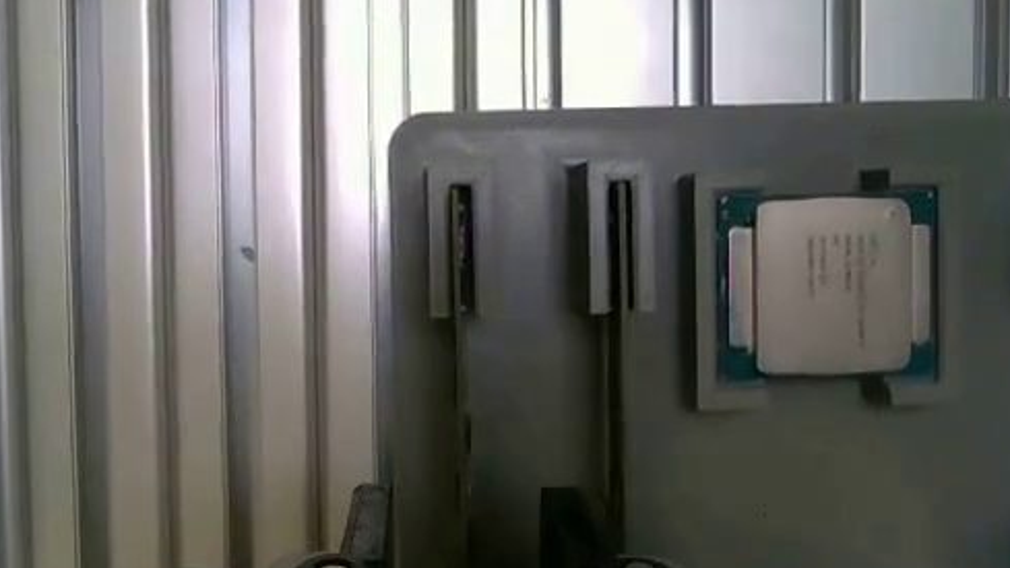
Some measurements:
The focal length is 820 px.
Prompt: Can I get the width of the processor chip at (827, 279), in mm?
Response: Looks like 38 mm.

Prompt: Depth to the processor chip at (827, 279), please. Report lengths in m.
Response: Roughly 0.192 m.

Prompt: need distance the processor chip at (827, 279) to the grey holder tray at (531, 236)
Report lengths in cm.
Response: It comes to 7.0 cm.

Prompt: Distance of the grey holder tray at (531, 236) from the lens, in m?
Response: 0.205 m.

